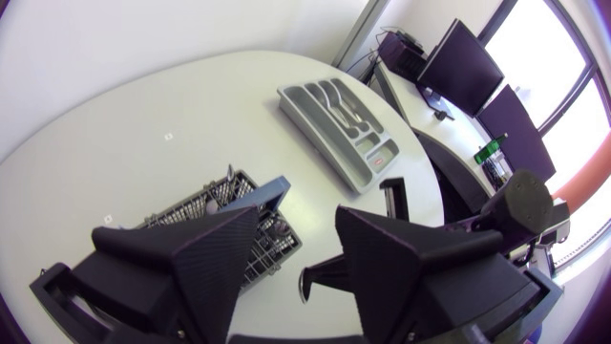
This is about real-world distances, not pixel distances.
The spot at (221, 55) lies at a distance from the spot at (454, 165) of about two hundred twenty centimetres.
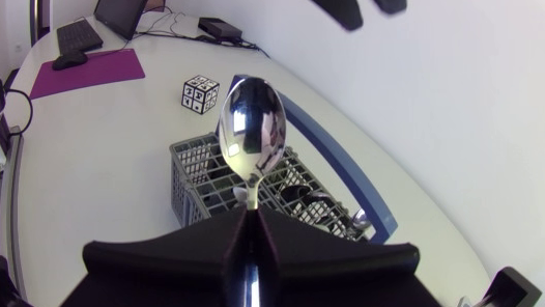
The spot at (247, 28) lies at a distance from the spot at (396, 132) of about eighty-one centimetres.
